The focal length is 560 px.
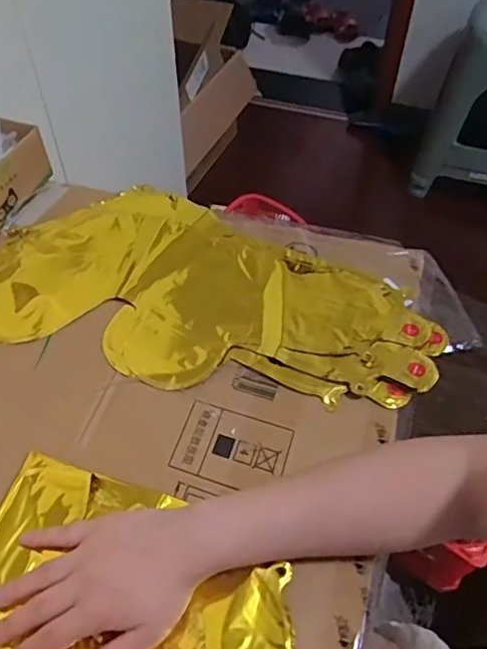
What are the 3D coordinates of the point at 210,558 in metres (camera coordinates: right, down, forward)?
(-0.023, 0.159, 0.384)

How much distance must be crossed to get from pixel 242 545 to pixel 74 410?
0.629 ft

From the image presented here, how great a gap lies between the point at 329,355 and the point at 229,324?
0.10 metres

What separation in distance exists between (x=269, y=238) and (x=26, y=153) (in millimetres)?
302

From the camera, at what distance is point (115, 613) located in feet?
1.20

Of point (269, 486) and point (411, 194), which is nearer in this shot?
point (269, 486)

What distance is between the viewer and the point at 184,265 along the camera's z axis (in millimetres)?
601

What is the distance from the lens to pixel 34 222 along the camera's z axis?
0.64 metres

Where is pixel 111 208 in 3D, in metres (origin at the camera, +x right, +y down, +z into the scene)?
(-0.159, -0.139, 0.652)

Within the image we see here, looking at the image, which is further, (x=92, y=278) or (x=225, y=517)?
(x=92, y=278)

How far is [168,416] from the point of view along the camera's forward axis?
48.6cm

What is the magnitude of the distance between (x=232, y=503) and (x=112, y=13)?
1.05 metres

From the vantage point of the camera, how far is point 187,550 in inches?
15.10

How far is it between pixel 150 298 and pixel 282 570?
29.0 centimetres

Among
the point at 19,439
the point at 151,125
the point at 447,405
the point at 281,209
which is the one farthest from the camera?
the point at 151,125

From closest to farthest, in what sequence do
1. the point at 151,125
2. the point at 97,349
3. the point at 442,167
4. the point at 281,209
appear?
the point at 97,349, the point at 281,209, the point at 151,125, the point at 442,167

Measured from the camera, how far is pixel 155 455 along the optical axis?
1.521ft

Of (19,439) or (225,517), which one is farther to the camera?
(19,439)

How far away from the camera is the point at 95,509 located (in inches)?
17.08

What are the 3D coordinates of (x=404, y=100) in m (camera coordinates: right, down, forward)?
(0.729, -1.022, 2.559)

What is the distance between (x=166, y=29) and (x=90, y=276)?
0.82 meters

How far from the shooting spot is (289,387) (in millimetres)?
512

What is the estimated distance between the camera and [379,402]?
0.51 metres
